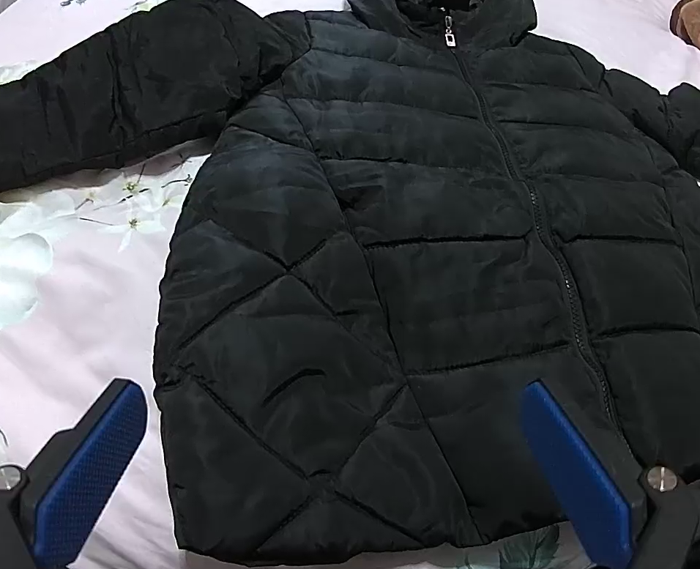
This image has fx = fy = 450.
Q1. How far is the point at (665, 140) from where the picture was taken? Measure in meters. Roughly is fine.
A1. It's 0.35 m away.

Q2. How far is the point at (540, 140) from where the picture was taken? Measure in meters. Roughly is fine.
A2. It's 0.29 m away.

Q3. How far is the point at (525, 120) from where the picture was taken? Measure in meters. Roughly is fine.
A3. It's 0.30 m away.

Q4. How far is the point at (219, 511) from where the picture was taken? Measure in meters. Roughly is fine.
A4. It's 0.14 m away.

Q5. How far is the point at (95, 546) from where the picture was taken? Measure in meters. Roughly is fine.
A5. It's 0.16 m away.

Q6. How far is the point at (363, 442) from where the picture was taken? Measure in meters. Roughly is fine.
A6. It's 0.16 m away.

